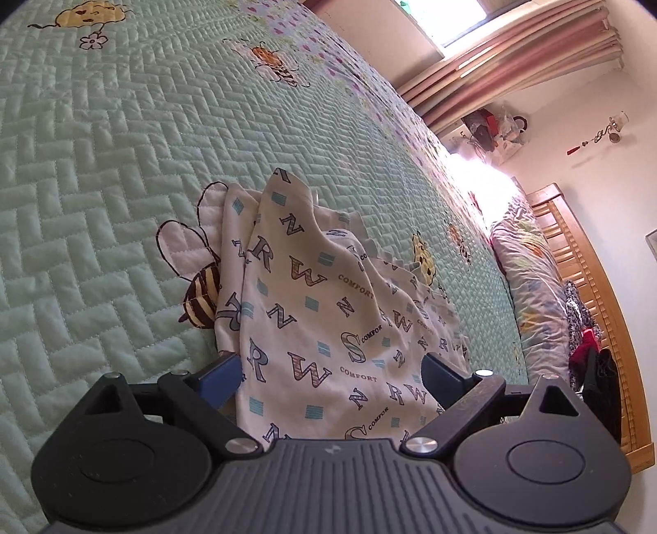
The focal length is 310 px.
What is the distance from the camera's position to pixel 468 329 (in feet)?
1.67

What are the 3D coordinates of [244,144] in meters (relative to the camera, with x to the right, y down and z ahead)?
(-0.085, -0.134, 0.266)

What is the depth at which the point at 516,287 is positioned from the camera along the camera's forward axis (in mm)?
1007

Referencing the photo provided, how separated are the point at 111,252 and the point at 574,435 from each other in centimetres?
21.1

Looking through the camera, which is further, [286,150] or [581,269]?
[581,269]

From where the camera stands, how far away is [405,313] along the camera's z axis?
13.16 inches

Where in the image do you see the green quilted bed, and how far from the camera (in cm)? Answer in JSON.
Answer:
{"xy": [103, 173], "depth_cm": 14.7}

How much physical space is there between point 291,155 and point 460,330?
1.162ft

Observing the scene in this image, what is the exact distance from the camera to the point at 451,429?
0.07 m

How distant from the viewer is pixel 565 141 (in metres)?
1.61

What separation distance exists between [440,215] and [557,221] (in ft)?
4.43

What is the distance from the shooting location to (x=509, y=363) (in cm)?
66.2

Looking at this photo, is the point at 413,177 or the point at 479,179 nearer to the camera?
the point at 413,177

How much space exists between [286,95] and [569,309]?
3.713 feet

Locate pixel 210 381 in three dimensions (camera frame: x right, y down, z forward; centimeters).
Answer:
(-4.6, 3.7, 10.6)

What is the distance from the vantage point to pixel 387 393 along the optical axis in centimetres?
25.7

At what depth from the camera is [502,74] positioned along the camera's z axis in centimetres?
160.8

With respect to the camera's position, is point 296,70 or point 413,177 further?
point 413,177
